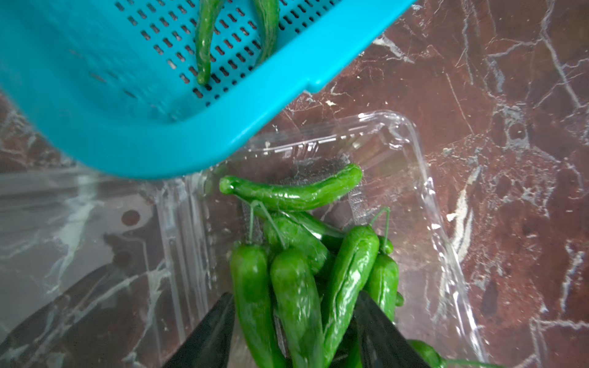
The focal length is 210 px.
Q1. What distance is there between the point at x=242, y=118 and the point at x=379, y=311? (in inches) Leave out the unit.
A1. 3.2

Q2. Pick the farther one: the point at x=224, y=70 or the point at x=242, y=118.
A2. point at x=224, y=70

Q3. Which is farther from the spot the photo was taken from, the point at x=379, y=311 or the point at x=341, y=91?
A3. point at x=341, y=91

Q4. The point at x=452, y=302 — depth? (in inches) Leave out the unit.
A4. 6.6

Q5. the depth at the point at x=192, y=101? (in inches) Leave out the unit.
A5. 6.3

